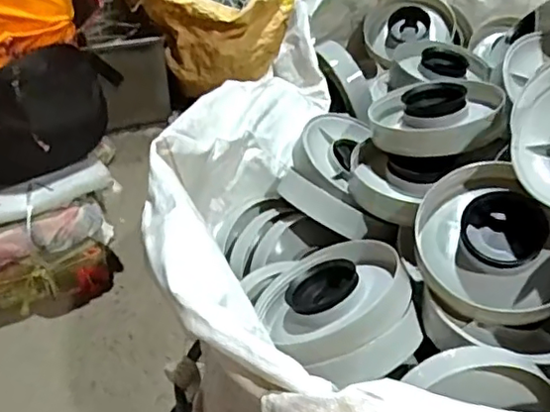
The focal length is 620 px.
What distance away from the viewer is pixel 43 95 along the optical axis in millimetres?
1264

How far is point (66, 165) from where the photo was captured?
138.3cm

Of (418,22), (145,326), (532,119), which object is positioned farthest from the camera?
(145,326)

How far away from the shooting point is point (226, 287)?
547 millimetres

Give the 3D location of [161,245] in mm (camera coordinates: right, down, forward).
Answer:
(-102, 35, 555)

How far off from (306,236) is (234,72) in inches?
46.29

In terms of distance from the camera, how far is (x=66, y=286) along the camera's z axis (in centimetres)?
134.7

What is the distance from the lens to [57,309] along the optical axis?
136.2cm

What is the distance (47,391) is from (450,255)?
2.840 ft

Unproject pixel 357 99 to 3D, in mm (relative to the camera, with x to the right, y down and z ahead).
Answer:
(120, -155, 896)

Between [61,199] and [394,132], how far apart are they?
0.794 m

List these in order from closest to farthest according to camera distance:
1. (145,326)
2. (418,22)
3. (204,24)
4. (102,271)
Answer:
(418,22) → (145,326) → (102,271) → (204,24)

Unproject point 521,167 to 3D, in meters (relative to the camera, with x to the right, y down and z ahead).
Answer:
(0.226, -0.035, 0.559)

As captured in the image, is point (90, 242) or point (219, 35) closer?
point (90, 242)

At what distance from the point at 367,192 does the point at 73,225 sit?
0.726 metres

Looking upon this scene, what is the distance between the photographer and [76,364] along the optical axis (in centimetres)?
118.9

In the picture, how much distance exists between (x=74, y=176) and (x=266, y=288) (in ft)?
2.637

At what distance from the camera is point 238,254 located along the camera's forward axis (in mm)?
754

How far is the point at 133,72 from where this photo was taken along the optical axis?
1851 millimetres

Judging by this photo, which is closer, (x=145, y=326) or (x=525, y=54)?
(x=525, y=54)

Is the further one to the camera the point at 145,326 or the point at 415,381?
the point at 145,326

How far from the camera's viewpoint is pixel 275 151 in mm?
826

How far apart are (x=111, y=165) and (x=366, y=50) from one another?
3.128 ft
